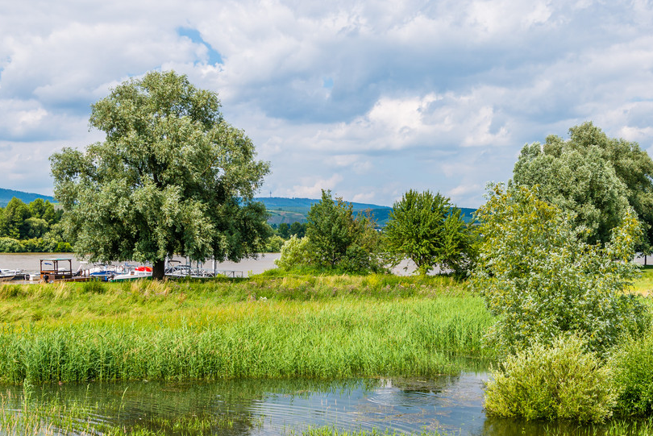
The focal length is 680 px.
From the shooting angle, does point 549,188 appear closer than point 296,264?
Yes

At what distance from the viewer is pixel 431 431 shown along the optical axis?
1669 centimetres

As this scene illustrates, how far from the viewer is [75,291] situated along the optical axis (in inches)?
1537

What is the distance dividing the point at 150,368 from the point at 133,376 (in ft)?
2.01

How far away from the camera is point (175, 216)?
45084 mm

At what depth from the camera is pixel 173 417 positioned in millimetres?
18313

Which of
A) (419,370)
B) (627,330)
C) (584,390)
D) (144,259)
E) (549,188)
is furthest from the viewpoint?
(549,188)

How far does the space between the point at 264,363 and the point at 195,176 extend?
24.9m

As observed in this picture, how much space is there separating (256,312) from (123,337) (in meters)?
8.42

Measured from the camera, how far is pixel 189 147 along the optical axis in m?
47.0

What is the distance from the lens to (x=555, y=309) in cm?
1917

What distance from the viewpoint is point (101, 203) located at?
44.5 metres

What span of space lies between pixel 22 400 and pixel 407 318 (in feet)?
55.1

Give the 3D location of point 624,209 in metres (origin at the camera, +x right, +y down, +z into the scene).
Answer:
(27.93, -0.79, 62.29)

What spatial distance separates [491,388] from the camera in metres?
17.9

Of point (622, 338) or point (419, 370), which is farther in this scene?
point (419, 370)

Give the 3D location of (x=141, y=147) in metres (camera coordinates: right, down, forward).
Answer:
(-12.17, -4.55, 47.37)

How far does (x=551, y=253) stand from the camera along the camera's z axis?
1971cm

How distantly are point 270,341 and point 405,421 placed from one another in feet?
30.3

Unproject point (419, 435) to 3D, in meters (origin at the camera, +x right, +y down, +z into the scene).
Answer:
(2.29, 5.36, 16.27)

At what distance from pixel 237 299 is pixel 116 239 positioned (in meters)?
10.5

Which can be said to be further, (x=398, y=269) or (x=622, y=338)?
(x=398, y=269)

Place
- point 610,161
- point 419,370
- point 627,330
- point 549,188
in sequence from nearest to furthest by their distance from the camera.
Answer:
point 627,330 < point 419,370 < point 549,188 < point 610,161
